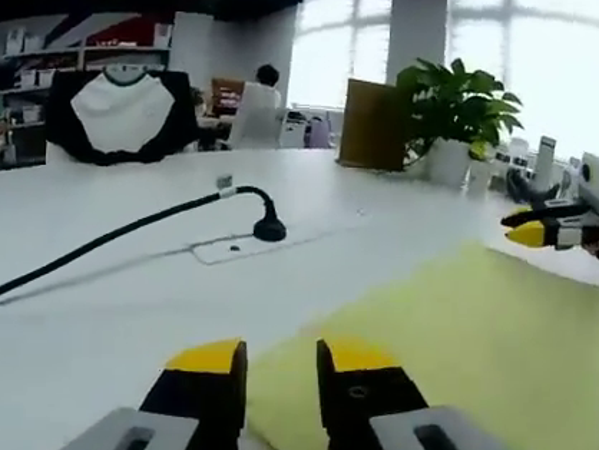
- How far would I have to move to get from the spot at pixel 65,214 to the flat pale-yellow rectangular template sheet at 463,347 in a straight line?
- ~46.9 cm
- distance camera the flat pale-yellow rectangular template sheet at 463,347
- ~17.9 cm
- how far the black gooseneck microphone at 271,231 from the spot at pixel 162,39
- ~493.7 cm
